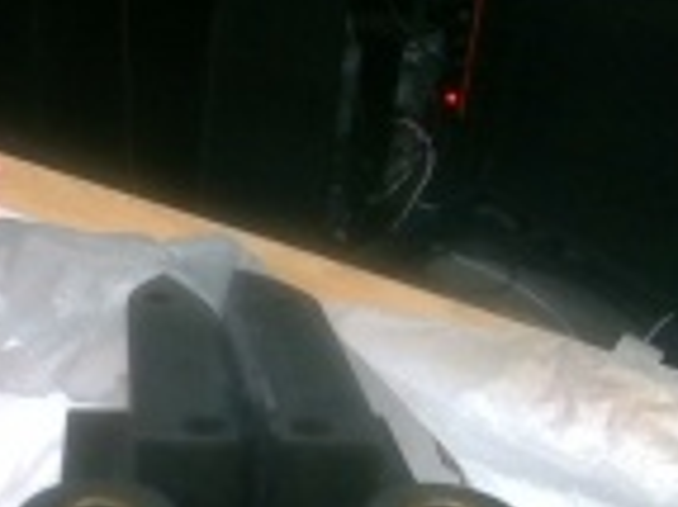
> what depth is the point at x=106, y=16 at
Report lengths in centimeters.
154.8 cm.
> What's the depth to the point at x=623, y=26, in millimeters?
1876 mm.
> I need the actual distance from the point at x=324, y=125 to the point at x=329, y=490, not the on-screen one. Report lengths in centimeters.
177.2 cm.
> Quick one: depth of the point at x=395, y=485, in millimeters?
80 mm.
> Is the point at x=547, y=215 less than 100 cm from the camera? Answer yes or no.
No.
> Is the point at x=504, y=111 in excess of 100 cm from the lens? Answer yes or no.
Yes.
